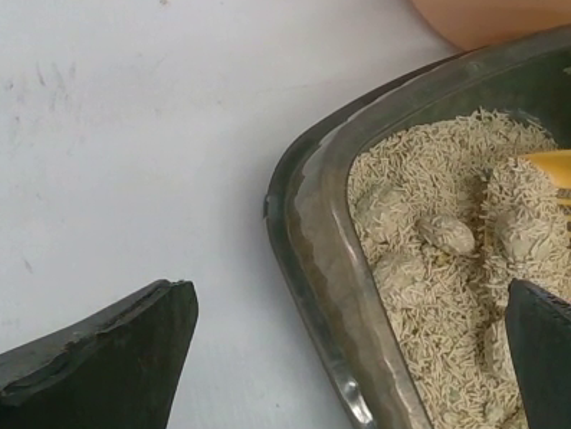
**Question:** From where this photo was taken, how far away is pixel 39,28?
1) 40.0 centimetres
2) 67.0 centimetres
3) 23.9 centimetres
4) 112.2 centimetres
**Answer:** 1

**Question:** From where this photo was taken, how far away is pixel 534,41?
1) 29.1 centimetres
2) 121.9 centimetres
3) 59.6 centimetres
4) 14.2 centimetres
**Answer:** 1

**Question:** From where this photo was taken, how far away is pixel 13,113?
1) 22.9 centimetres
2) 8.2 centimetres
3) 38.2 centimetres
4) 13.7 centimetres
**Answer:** 3

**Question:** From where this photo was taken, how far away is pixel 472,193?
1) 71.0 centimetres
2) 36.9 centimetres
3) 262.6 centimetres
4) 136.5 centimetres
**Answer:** 2

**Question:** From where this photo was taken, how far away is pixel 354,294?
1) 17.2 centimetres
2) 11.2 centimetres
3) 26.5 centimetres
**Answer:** 3

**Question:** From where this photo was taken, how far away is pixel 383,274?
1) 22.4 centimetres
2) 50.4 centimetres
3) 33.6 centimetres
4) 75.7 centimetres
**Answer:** 3

